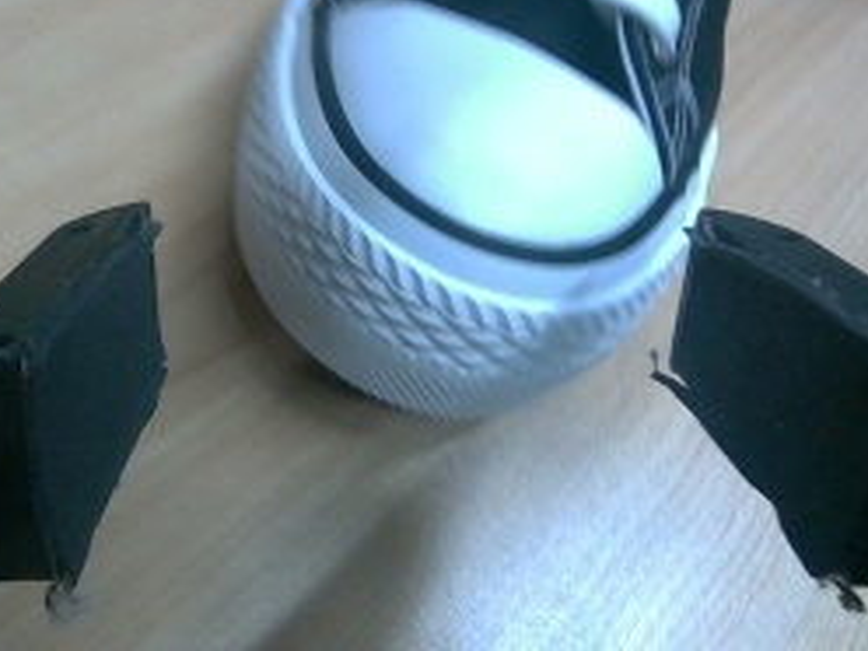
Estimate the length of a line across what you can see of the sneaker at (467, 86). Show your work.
Real size ≈ 8.1 cm
Endpoints: (268, 49), (712, 133)
Size in pixels = √((712 − 268)² + (133 − 49)²) = 452 px
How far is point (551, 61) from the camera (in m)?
0.121
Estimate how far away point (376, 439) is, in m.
0.131
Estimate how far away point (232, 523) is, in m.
0.118
